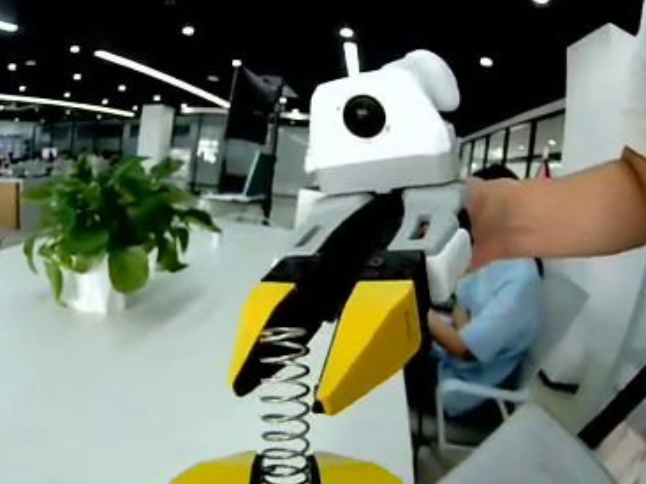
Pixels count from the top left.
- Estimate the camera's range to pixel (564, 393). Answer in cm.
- Approximately 214.9 cm.
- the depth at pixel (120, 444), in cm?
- Approximately 31.3 cm.
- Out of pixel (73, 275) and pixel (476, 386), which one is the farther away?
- Pixel (476, 386).
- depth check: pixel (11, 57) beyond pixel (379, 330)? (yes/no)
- Yes.
